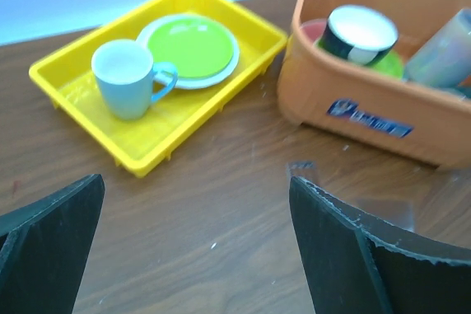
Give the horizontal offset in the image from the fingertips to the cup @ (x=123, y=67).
Left by 0.118 m.
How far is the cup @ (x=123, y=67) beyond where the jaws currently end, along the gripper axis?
0.295 m.
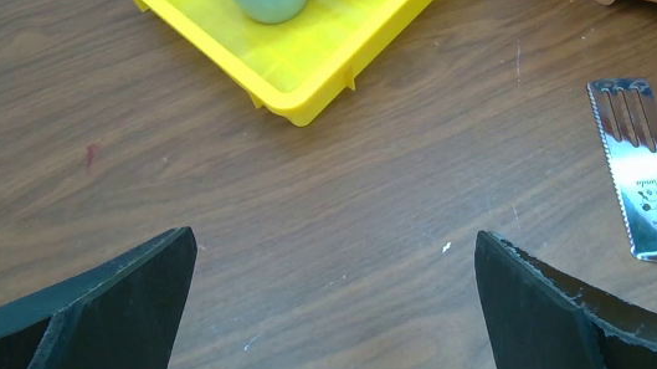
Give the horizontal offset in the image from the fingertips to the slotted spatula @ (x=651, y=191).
Right by 0.215 m.
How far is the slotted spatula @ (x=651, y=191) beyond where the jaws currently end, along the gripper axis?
0.128 m.
